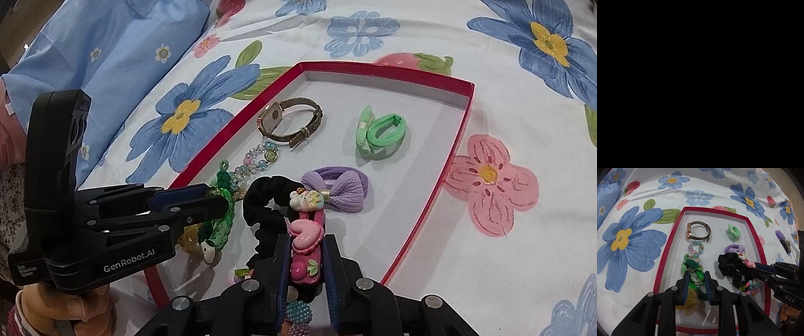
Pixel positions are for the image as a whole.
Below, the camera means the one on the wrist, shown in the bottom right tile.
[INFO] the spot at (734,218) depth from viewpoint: 22.5 cm
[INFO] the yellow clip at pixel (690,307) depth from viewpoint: 9.4 cm
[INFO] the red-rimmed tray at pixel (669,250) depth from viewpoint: 15.1 cm
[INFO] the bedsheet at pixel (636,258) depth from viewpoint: 13.1 cm
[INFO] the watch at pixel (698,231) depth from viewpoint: 19.1 cm
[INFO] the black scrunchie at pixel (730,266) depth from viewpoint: 13.2 cm
